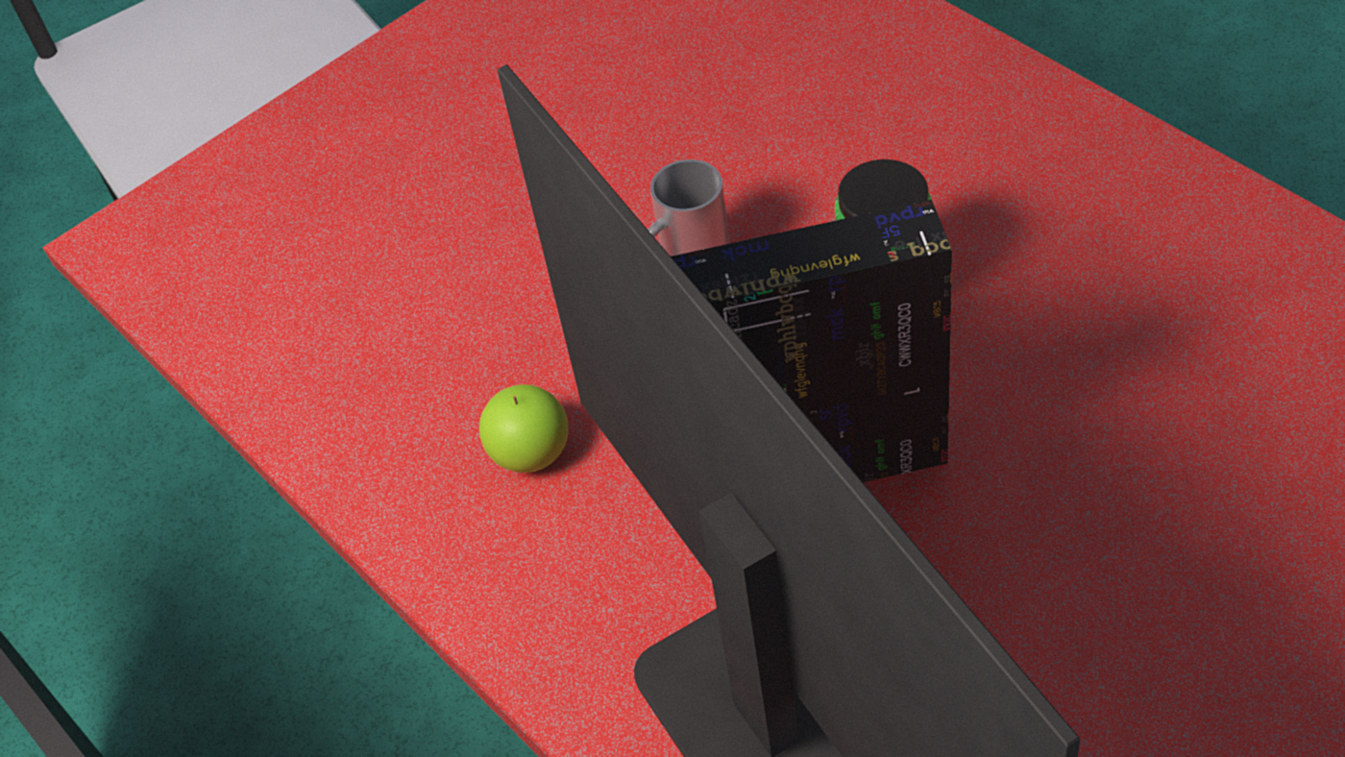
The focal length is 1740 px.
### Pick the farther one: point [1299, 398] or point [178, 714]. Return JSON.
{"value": "point [178, 714]"}

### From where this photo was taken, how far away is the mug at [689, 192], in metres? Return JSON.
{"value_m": 1.62}

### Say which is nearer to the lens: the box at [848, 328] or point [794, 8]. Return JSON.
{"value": "box at [848, 328]"}

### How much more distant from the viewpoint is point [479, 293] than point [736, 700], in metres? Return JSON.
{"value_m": 0.33}

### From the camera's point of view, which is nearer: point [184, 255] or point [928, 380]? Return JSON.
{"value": "point [928, 380]"}

